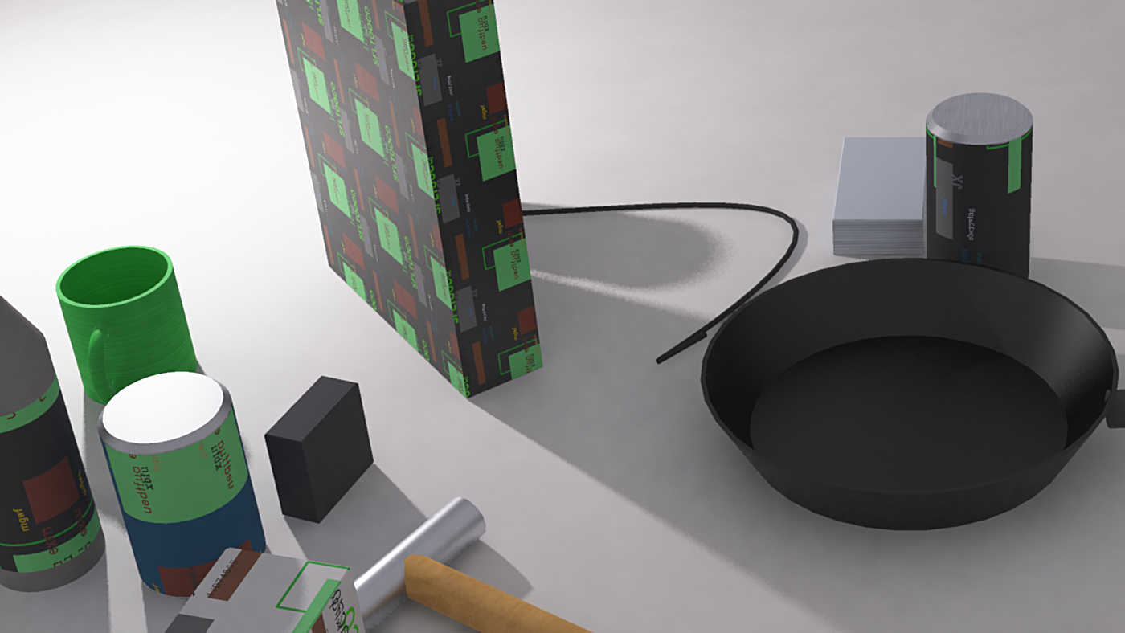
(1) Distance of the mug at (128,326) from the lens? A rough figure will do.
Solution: around 4 feet
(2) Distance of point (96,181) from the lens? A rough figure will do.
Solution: around 5 feet
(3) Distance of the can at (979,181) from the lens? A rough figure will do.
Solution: around 4 feet
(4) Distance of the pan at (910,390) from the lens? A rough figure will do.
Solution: around 4 feet
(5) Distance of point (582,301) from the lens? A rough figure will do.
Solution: around 4 feet
